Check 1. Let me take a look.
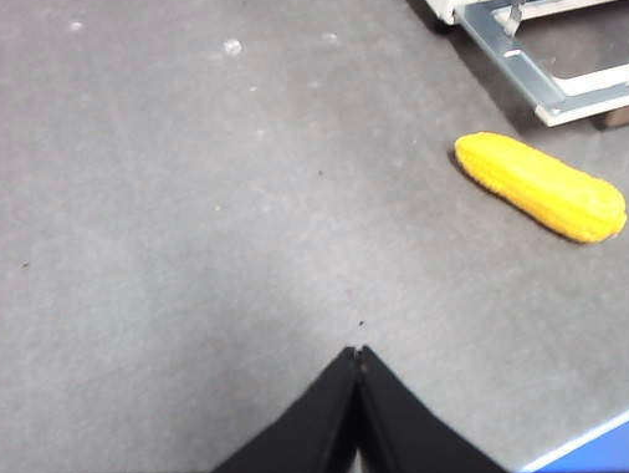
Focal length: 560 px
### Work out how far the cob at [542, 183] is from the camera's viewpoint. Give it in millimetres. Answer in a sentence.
The camera sees the cob at [542, 183] at a depth of 397 millimeters.

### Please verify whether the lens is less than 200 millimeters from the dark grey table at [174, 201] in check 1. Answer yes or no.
No.

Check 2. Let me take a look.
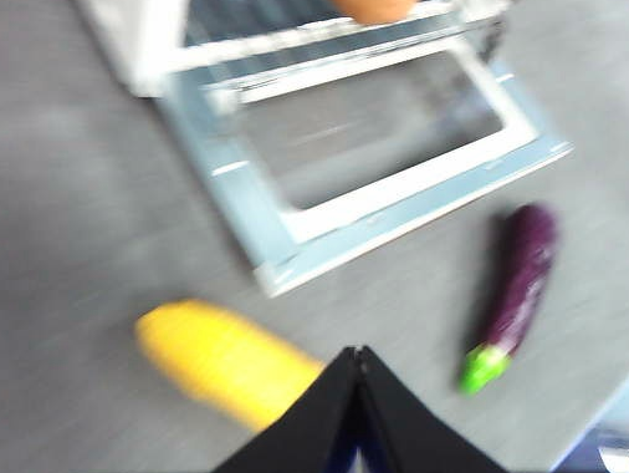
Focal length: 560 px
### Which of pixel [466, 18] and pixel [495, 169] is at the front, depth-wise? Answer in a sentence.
Between pixel [466, 18] and pixel [495, 169], the one that comes first in depth is pixel [495, 169].

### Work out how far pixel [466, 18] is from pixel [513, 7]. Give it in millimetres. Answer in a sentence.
The Euclidean distance from pixel [466, 18] to pixel [513, 7] measures 141 millimeters.

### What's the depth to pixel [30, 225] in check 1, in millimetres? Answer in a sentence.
From the lens, pixel [30, 225] in check 1 is about 422 millimeters away.

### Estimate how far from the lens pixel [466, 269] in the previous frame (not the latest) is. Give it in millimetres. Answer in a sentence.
Looking through the camera, pixel [466, 269] in the previous frame (not the latest) is about 399 millimeters away.

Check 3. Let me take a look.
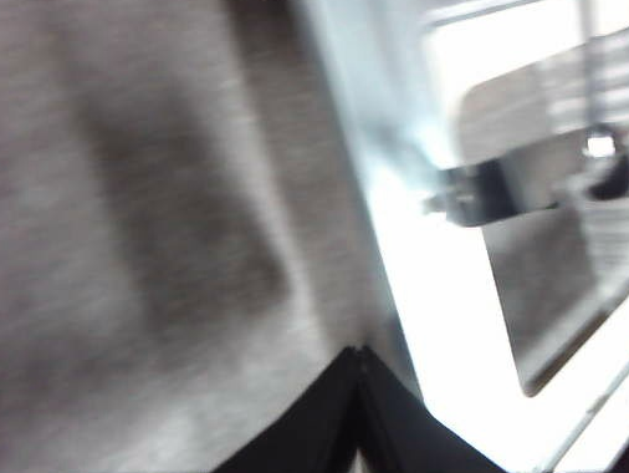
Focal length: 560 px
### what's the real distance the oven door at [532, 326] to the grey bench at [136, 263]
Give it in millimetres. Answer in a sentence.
In the real scene, the oven door at [532, 326] and the grey bench at [136, 263] are separated by 154 millimeters, point to point.

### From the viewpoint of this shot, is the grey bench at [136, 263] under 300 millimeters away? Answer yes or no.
Yes.

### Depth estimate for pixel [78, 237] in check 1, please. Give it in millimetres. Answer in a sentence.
Pixel [78, 237] in check 1 has a depth from the camera of 415 millimeters.

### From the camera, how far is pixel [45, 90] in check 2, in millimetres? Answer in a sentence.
The range from the camera to pixel [45, 90] in check 2 is 387 millimeters.

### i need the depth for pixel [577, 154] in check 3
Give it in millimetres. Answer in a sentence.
The scene depth at pixel [577, 154] in check 3 is 135 millimeters.

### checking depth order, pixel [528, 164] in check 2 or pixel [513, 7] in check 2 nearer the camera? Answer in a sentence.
When pixel [528, 164] in check 2 and pixel [513, 7] in check 2 are compared by distance to the camera, the closer is pixel [528, 164] in check 2.

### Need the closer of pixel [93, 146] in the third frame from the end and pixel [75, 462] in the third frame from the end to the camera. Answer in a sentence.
Looking at pixel [93, 146] in the third frame from the end and pixel [75, 462] in the third frame from the end, what sits nearer the lens is pixel [75, 462] in the third frame from the end.

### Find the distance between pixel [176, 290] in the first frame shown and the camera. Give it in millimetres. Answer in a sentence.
Measured from the camera, pixel [176, 290] in the first frame shown is 391 millimeters away.

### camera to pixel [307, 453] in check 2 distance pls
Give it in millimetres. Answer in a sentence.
Pixel [307, 453] in check 2 is at a depth of 83 millimeters.

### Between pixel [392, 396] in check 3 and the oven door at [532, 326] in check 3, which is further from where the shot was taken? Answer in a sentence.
Of the pair the oven door at [532, 326] in check 3 and pixel [392, 396] in check 3, the one farther out is the oven door at [532, 326] in check 3.

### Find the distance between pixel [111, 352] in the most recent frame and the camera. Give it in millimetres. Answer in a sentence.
The estimated depth of pixel [111, 352] in the most recent frame from the camera is 130 millimeters.

